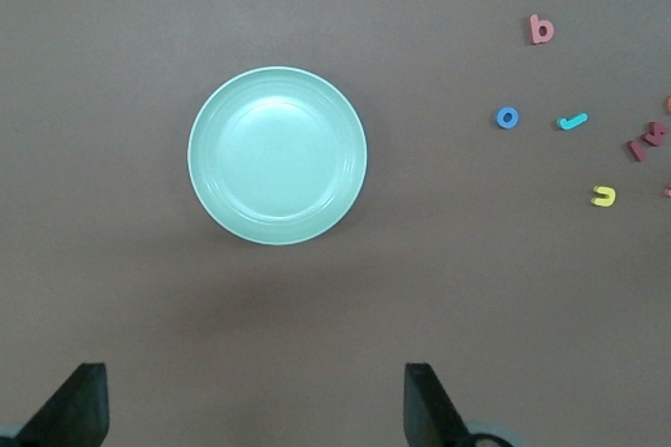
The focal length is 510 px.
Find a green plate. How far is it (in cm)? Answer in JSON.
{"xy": [278, 156], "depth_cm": 57.7}
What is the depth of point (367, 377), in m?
0.628
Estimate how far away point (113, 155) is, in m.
0.572
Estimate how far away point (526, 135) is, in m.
0.592
